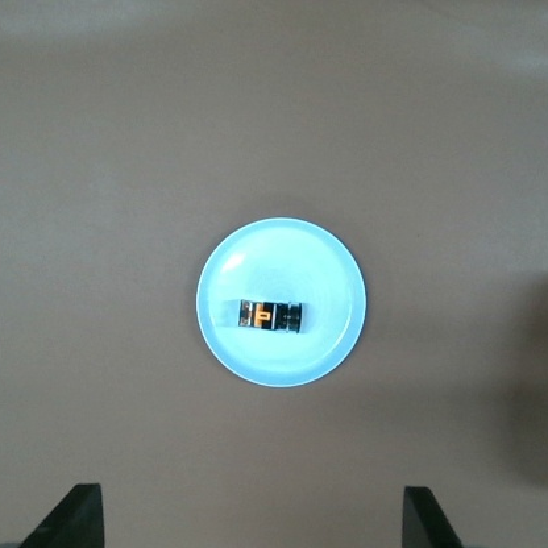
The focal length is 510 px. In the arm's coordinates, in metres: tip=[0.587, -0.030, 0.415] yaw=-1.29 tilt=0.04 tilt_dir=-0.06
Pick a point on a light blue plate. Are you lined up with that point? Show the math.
Light blue plate: at (278, 260)
Spot straight below the gripper: (271, 358)
Error right in the image ≈ 0.010 m
Error up in the image ≈ 0.111 m
Image right, in the arm's axes = (cos(yaw), sin(yaw)) = (cos(-1.29), sin(-1.29)) = (0.277, -0.961)
Image up, in the arm's axes = (-sin(yaw), cos(yaw)) = (0.961, 0.277)
Move = error right * image right + error up * image up = 0.010 * (0.277, -0.961) + 0.111 * (0.961, 0.277) = (0.109, 0.021) m
Target = tip + move = (0.587, -0.030) + (0.109, 0.021) = (0.696, -0.009) m
Length of the move = sqrt(0.109^2 + 0.021^2) = 0.111 m
Lined up (within 0.02 m)? 0.111 >= 0.02, so no
